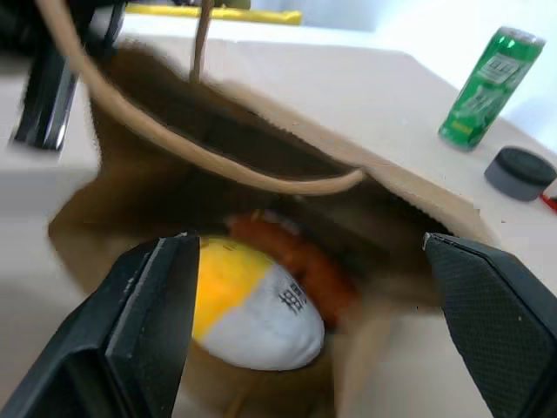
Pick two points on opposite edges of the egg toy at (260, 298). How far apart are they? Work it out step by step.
Actual size ≈ 6.2 cm
Edges: (254, 369), (265, 255)
Size in pixels = √((265 − 254)² + (369 − 255)²) = 115 px
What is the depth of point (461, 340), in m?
0.084
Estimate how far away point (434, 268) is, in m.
0.098
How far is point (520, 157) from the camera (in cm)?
39.4
